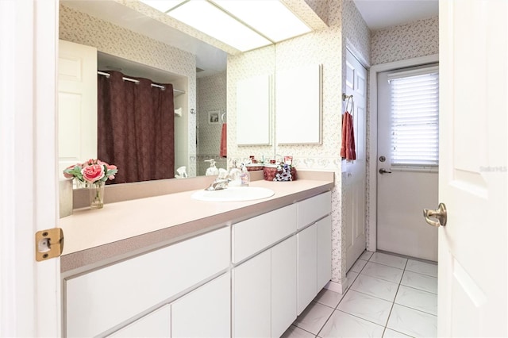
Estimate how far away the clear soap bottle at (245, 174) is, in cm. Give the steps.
Edge pixels: (244, 164), (244, 186)
Actual span ≈ 16.4 cm
Apparent span = 186 - 164 = 22 px
Focal length ≈ 250 px
Depth = focal length × actual span / apparent span = 250 × 16.4 / 22 = 186.4 cm
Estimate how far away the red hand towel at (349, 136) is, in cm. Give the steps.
Edge pixels: (345, 111), (348, 160)
Actual span ≈ 39.7 cm
Apparent span = √((348 - 345)² + (160 - 111)²) = 49 px
Depth = focal length × actual span / apparent span = 250 × 39.7 / 49 = 202.6 cm
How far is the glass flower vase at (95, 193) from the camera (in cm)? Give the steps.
Edge pixels: (96, 182), (98, 208)
Actual span ≈ 11.0 cm
Apparent span = √((98 - 96)² + (208 - 182)²) = 26 px
Depth = focal length × actual span / apparent span = 250 × 11.0 / 26 = 105.8 cm
